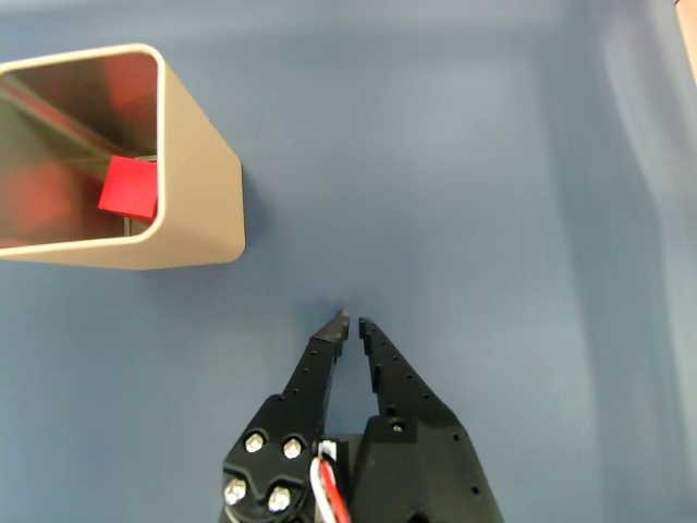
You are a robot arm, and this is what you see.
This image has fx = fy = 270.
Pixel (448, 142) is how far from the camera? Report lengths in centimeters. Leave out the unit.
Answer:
21.2
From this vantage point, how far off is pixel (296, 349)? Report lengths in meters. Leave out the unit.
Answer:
0.172
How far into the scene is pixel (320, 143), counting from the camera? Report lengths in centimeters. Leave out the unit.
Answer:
20.9
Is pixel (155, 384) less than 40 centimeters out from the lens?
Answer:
yes
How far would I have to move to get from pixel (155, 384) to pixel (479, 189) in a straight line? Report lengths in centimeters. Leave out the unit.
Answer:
25.8
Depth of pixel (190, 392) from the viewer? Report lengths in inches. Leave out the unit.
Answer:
6.4
